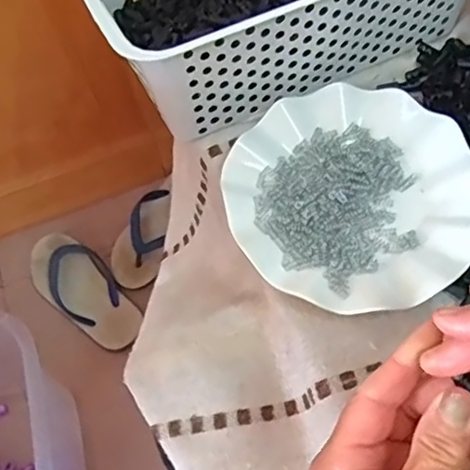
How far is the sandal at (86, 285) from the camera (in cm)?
92.5
